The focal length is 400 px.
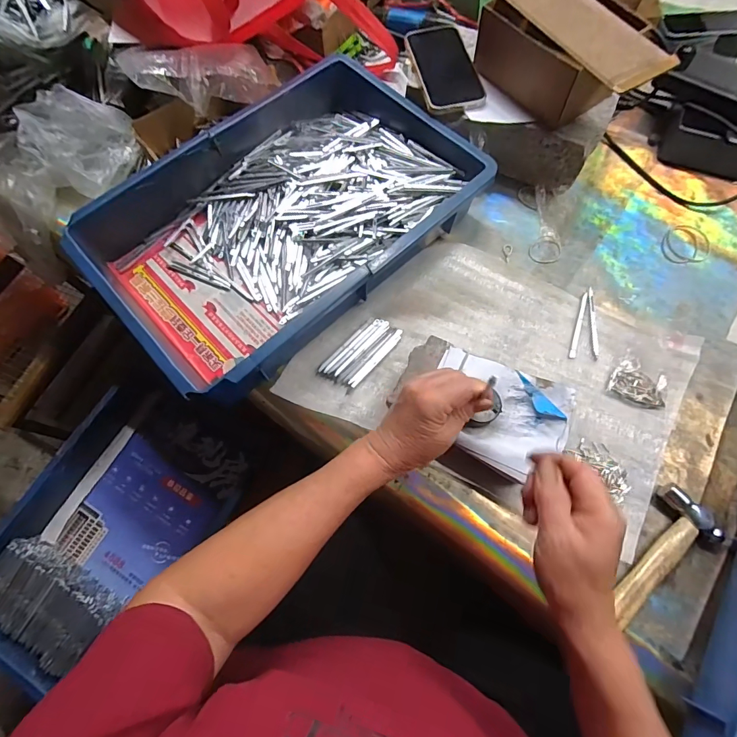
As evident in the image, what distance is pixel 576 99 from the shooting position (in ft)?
1.472

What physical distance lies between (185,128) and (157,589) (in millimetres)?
581

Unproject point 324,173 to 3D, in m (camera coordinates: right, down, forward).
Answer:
(-0.056, -0.246, 0.510)

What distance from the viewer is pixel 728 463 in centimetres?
41.4

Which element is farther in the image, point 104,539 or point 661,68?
point 104,539

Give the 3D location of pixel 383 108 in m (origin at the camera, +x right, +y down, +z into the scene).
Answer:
(0.020, -0.337, 0.524)

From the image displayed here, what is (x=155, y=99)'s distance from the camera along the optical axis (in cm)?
59.3

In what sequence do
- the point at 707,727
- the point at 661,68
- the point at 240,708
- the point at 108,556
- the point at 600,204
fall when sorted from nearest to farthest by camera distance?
the point at 240,708
the point at 707,727
the point at 661,68
the point at 600,204
the point at 108,556

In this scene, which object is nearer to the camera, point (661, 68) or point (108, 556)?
point (661, 68)

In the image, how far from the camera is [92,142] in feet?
1.854

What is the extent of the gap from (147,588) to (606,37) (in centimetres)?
64.7

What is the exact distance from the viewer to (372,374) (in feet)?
1.506

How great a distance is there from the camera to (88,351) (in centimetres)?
91.4

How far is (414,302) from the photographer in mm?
479

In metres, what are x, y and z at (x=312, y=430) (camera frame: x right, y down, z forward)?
(-0.062, 0.070, 0.453)

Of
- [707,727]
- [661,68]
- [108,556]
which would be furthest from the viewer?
[108,556]

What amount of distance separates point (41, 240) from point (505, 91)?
2.071 feet

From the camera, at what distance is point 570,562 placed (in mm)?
258

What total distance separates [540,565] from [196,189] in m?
0.549

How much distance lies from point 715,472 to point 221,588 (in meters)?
0.474

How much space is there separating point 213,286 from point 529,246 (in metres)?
0.399

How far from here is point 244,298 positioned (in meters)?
0.489
